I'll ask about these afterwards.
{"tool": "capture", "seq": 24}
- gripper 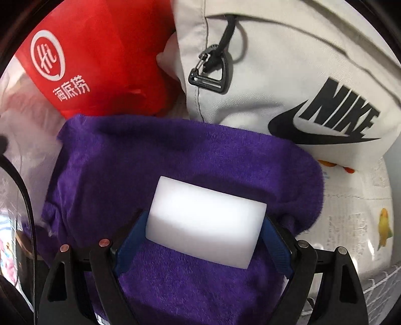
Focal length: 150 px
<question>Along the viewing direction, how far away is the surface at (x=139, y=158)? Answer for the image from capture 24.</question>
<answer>about 0.160 m</answer>
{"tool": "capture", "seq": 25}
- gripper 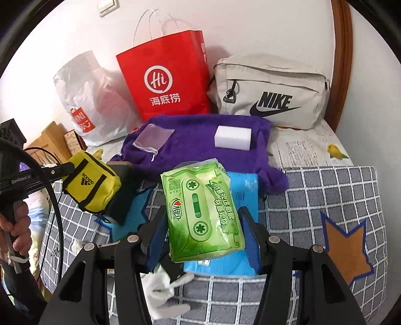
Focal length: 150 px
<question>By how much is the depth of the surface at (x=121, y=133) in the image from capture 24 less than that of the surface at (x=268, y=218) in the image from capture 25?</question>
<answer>0.073 m</answer>
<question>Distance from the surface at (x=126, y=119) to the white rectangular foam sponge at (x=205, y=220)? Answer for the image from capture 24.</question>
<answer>about 0.136 m</answer>
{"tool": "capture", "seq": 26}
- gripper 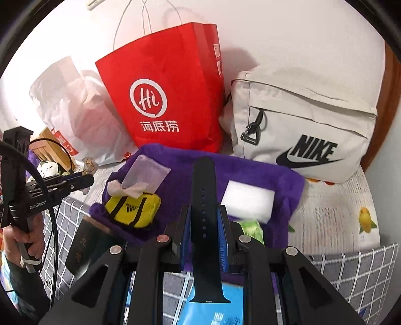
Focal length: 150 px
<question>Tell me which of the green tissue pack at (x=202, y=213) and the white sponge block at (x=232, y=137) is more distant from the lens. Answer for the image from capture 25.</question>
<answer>the white sponge block</answer>
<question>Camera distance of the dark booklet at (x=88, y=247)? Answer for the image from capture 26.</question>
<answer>about 0.176 m</answer>
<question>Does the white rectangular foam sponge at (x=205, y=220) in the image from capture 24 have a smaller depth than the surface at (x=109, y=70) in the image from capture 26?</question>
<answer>yes</answer>
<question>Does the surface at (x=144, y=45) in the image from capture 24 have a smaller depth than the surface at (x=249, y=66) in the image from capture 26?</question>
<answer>yes</answer>
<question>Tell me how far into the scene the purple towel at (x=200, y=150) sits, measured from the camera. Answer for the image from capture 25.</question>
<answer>about 0.363 m</answer>
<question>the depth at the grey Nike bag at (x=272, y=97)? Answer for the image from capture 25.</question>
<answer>about 0.331 m</answer>
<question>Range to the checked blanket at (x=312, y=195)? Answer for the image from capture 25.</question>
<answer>about 0.238 m</answer>
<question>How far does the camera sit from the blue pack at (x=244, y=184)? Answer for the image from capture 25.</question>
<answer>about 0.218 m</answer>
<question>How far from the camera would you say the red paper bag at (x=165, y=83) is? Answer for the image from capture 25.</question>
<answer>about 0.357 m</answer>
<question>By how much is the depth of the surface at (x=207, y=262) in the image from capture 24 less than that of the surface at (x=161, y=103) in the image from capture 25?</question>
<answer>0.296 m</answer>
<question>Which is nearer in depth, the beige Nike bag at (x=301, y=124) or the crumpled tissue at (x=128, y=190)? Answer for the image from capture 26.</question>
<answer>the beige Nike bag</answer>
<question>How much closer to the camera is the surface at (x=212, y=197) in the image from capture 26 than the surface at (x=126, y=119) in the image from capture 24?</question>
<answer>0.028 m</answer>
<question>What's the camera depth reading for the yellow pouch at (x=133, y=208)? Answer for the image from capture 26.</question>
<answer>about 0.253 m</answer>
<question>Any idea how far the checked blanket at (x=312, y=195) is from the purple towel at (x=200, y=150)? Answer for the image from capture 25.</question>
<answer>about 0.267 m</answer>
